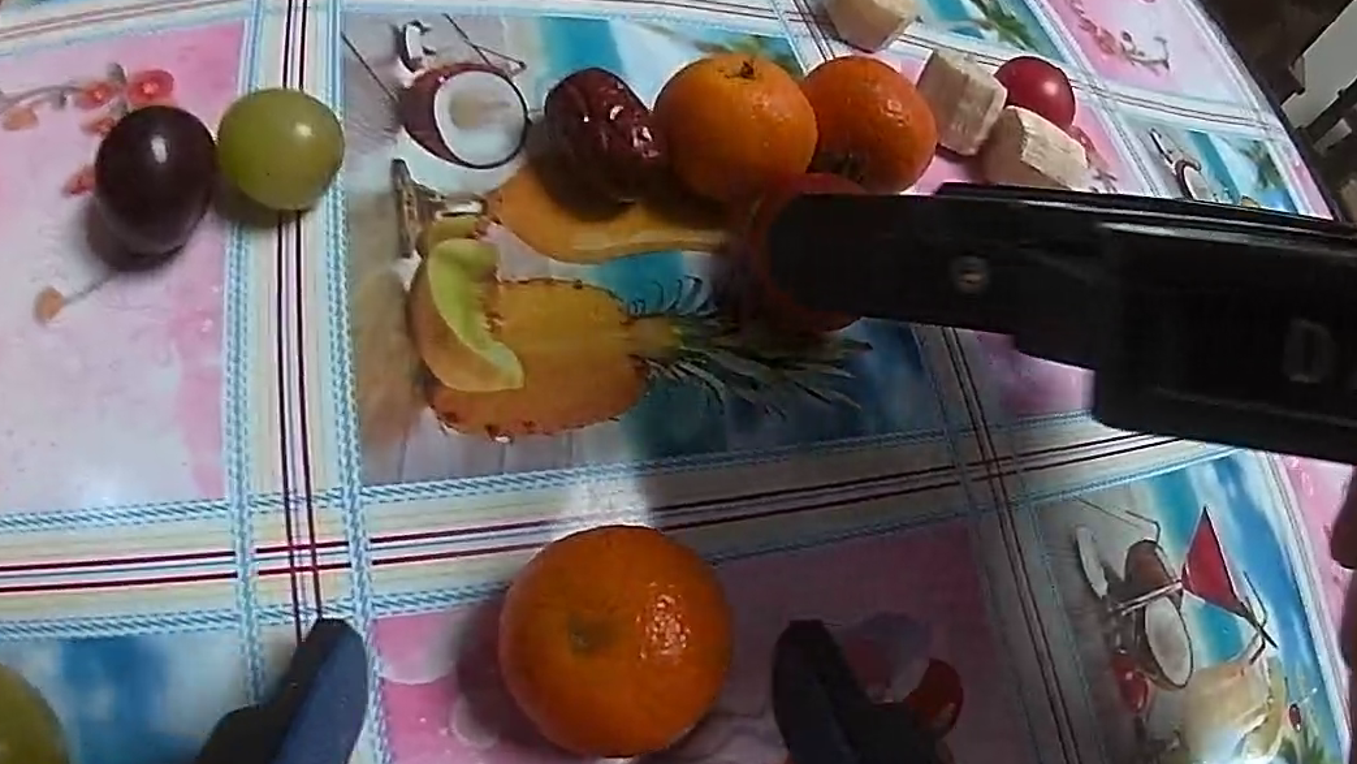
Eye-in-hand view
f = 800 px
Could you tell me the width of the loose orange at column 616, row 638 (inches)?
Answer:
1.4 in.
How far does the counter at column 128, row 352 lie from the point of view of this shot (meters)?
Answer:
0.135 m.
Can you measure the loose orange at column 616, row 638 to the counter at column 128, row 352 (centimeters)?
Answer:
10.3 cm.
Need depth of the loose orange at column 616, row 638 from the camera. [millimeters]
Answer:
107 mm.
